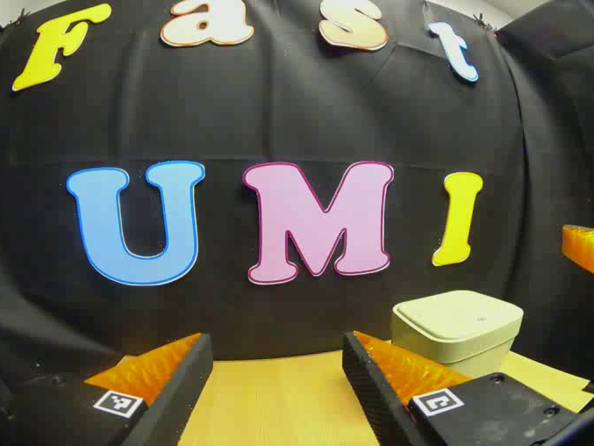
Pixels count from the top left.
Q: is the point at (104,229) closer than 10 inches to the camera
A: No.
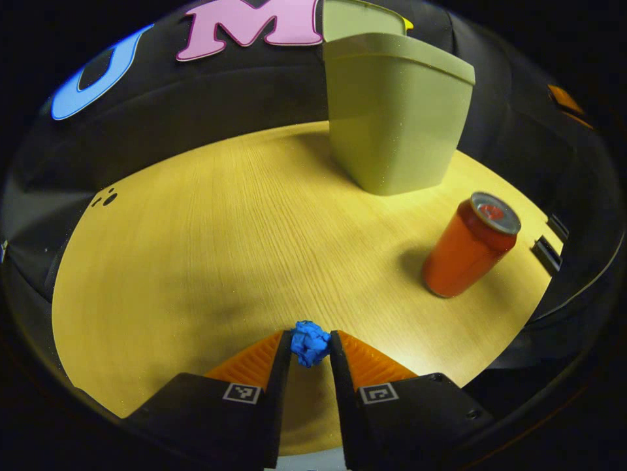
Q: is the wooden table at pixel (201,248) closer than 20 inches to the camera
A: Yes.
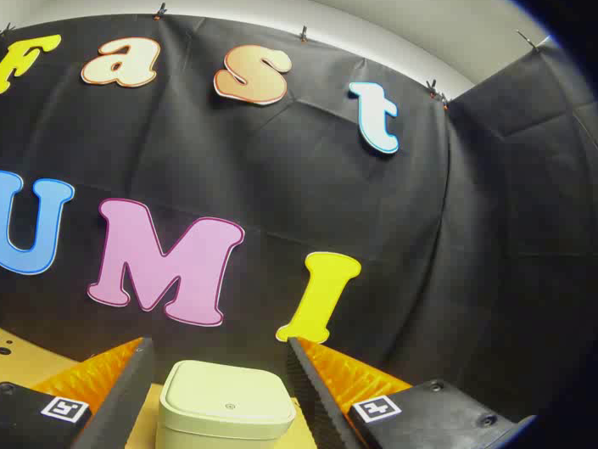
Q: is the point at (232,175) closer than 10 inches to the camera
A: No.
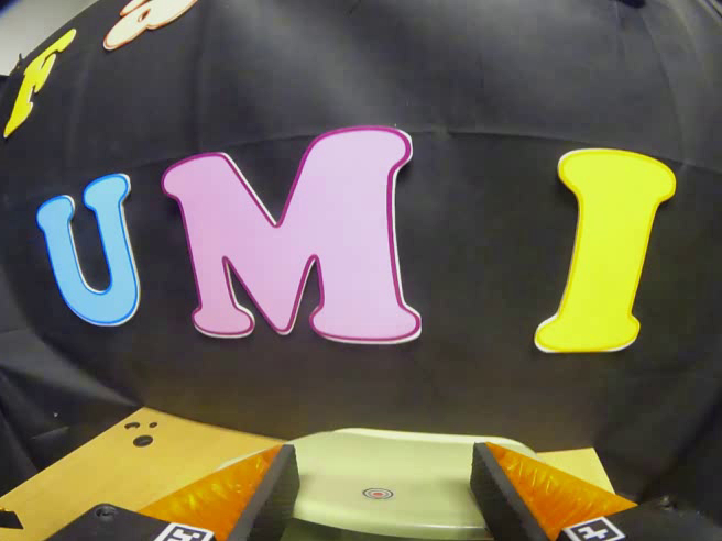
Q: is the point at (566,457) closer than 30 inches to the camera
A: Yes.
